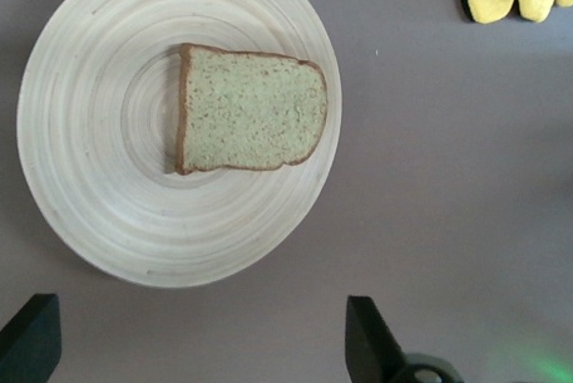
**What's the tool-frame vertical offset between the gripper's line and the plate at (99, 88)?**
Should be 8.4 cm up.

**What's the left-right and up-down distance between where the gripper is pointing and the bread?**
Shift it 2.8 cm right and 6.8 cm up.

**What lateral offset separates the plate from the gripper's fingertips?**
It comes to 10.2 cm left.

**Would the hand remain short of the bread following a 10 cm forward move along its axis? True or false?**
True.

